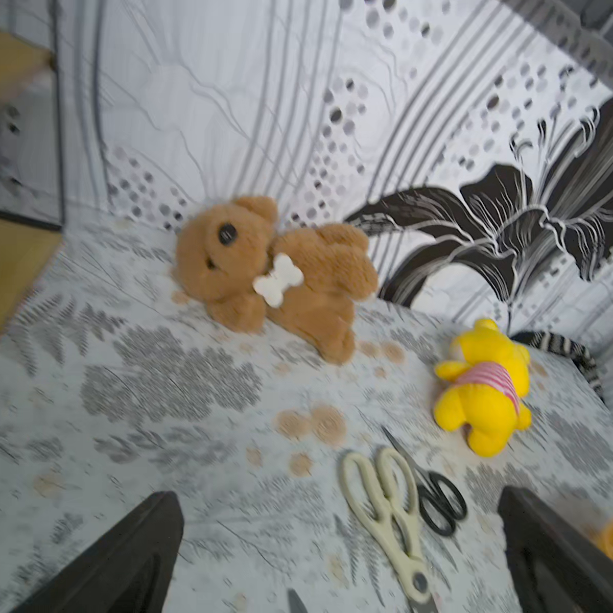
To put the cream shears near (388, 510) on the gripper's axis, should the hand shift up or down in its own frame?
down
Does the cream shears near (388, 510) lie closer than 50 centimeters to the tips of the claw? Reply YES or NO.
YES
